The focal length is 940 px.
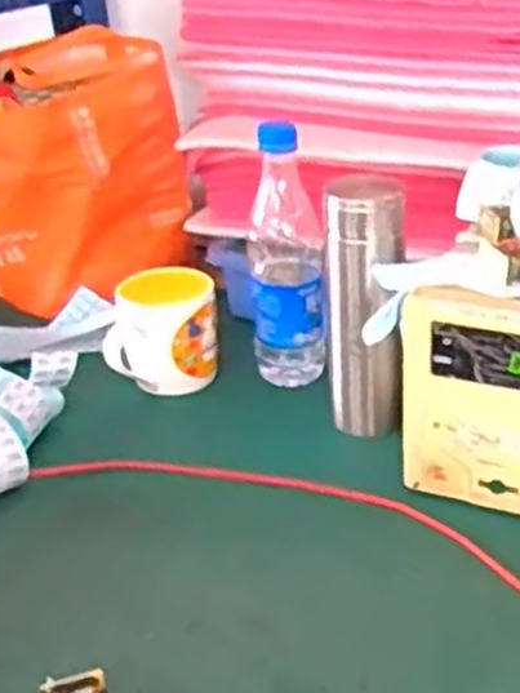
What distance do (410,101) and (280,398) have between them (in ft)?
1.15

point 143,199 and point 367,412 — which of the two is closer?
point 367,412

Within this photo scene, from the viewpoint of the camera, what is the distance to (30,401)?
0.78m

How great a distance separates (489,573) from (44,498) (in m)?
0.34

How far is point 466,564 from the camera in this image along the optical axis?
62.6 centimetres

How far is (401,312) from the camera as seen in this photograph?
25.94 inches

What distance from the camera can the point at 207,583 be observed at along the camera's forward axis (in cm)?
61.6

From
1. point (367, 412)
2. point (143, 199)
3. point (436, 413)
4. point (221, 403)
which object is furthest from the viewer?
point (143, 199)

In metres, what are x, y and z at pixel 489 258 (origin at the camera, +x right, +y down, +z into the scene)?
(0.160, -0.061, 0.649)

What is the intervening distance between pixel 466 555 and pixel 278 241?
1.056 ft

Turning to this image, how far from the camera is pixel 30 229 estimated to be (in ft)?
3.13

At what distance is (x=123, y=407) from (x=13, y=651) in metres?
0.30

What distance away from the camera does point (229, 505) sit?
2.252 ft

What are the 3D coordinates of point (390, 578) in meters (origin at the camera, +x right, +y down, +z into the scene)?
(0.087, 0.156, 0.618)

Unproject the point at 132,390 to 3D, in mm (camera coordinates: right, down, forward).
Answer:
(-111, 40, 854)

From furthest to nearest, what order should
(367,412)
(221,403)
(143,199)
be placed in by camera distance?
(143,199) → (221,403) → (367,412)

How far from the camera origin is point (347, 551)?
64.0cm

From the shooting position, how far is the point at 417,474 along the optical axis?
2.249ft

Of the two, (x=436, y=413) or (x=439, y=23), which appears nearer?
(x=436, y=413)

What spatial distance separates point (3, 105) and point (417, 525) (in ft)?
1.72

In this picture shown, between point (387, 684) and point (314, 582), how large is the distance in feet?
0.31

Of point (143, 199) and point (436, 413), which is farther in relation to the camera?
point (143, 199)

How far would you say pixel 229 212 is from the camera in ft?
3.37
